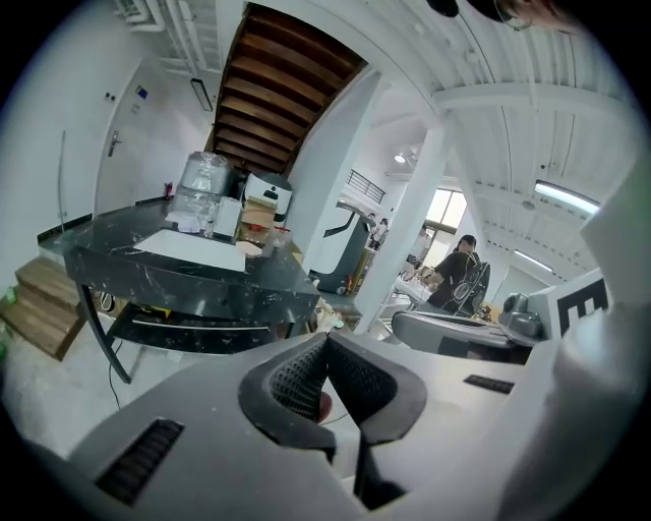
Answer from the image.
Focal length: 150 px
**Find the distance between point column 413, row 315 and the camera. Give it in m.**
approx. 0.126 meters

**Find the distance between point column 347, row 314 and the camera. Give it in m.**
approx. 1.615 meters

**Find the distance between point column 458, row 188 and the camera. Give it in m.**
approx. 4.957 meters

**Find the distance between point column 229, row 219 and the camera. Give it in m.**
approx. 1.270 meters

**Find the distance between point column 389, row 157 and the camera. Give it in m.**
approx. 6.733 meters

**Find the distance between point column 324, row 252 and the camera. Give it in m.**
approx. 1.697 meters

